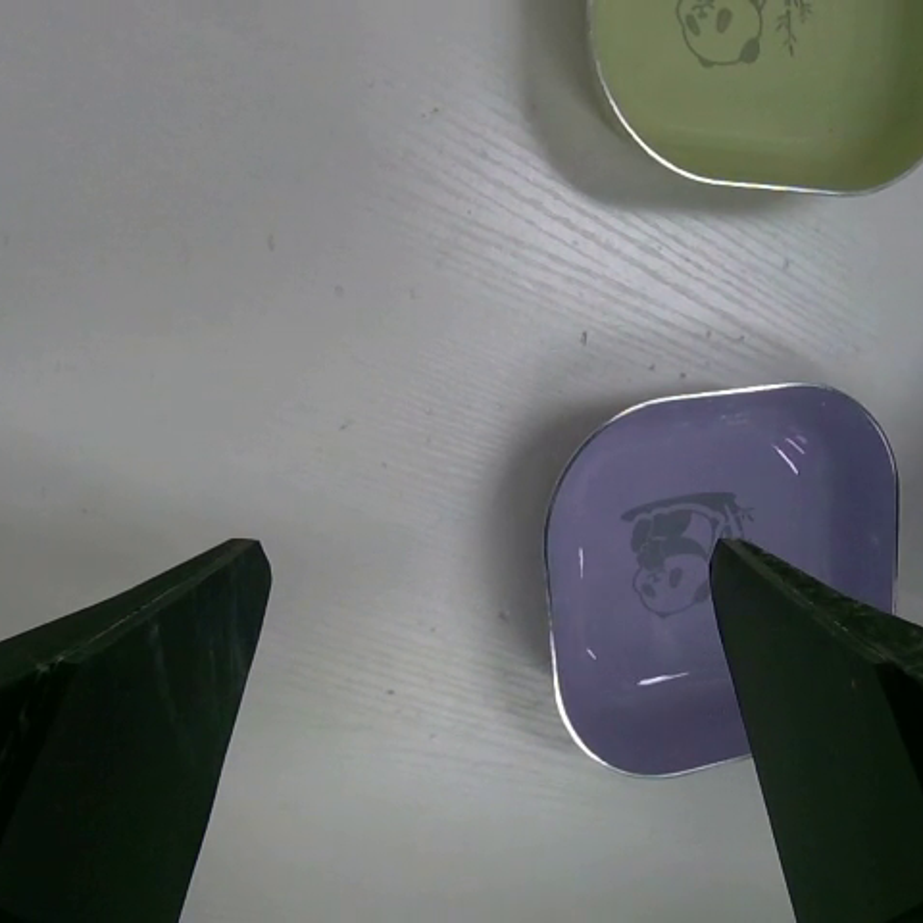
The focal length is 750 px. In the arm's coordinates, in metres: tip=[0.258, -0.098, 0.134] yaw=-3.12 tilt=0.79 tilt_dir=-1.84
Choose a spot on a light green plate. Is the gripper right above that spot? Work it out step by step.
Light green plate: at (779, 77)
Spot straight below the gripper: (404, 472)
Gap right in the image ≈ 0.142 m
Gap up in the image ≈ 0.142 m
Image right, in the arm's axes = (cos(yaw), sin(yaw)) = (cos(-3.12), sin(-3.12)) = (-1.000, -0.022)
Image up, in the arm's axes = (-sin(yaw), cos(yaw)) = (0.022, -1.000)
Move = gap right × image right + gap up × image up = 0.142 × (-1.000, -0.022) + 0.142 × (0.022, -1.000) = (-0.139, -0.145) m
Target = tip + move = (0.258, -0.098) + (-0.139, -0.145) = (0.119, -0.243) m
Length of the move = √((-0.139)² + (-0.145)²) = 0.201 m
Lined up (within 0.02 m)? 0.201 ≥ 0.02, so no
